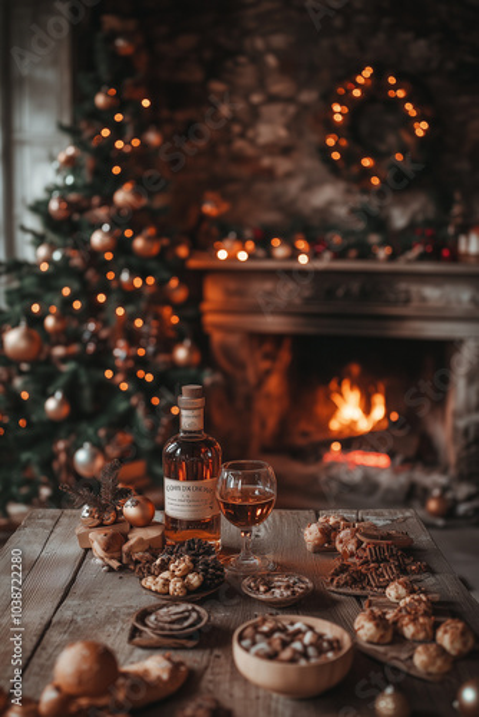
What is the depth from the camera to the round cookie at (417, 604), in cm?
109.9
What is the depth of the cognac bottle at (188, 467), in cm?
132.8
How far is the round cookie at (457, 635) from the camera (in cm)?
100.5
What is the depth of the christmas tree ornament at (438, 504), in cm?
332.6
